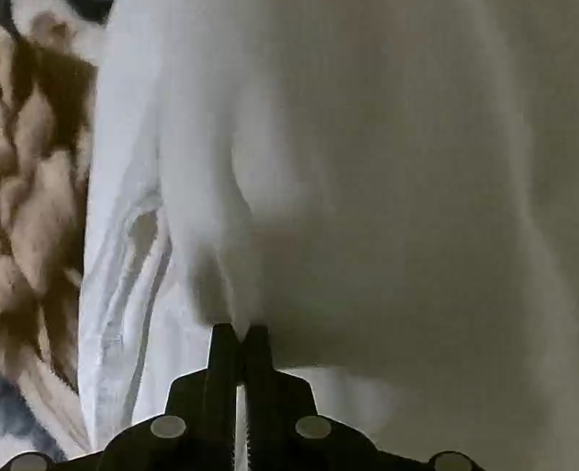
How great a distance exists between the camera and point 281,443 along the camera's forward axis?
75mm

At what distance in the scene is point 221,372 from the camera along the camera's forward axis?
0.304 ft

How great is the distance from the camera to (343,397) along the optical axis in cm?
11.2

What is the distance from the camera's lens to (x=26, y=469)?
2.41 inches

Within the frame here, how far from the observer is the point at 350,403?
112mm

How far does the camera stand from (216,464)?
0.07 metres

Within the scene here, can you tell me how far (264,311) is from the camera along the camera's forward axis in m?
0.11

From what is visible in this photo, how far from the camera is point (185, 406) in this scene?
8.4 cm
